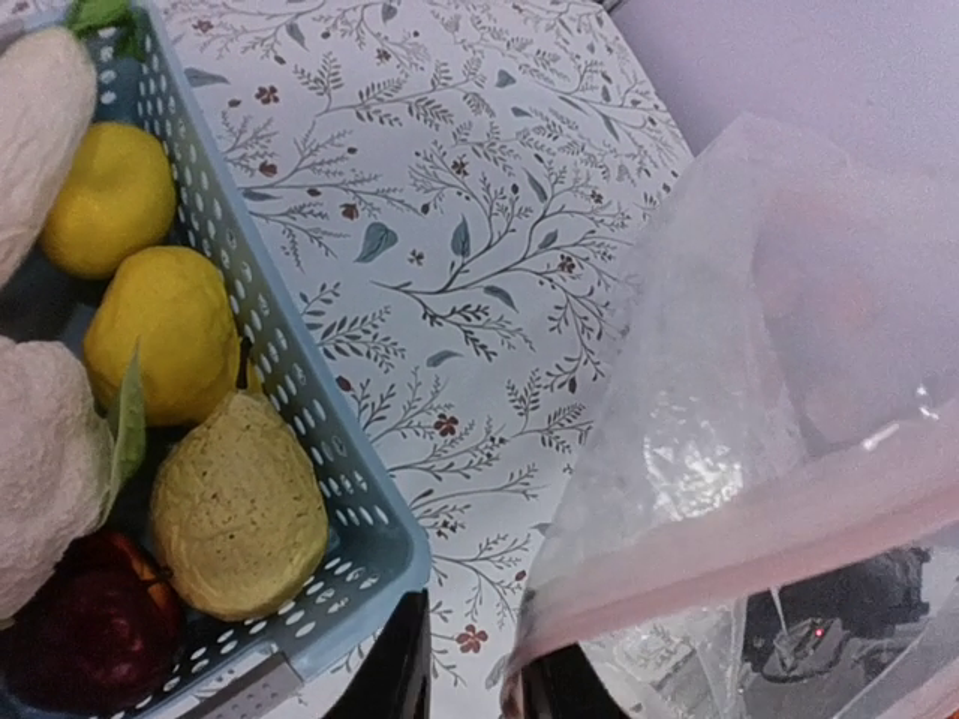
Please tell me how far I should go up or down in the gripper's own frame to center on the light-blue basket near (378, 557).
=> It's 2.5 in down in the gripper's frame.
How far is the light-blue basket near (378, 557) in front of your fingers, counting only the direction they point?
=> That'd be 2.7 in.
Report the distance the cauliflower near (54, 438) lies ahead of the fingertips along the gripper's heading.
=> Around 1.3 in to go.
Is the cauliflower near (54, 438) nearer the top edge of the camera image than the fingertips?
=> Yes.
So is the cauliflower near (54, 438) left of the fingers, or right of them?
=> Confirmed: left.
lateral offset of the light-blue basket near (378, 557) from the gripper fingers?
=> Around 1.5 in left.
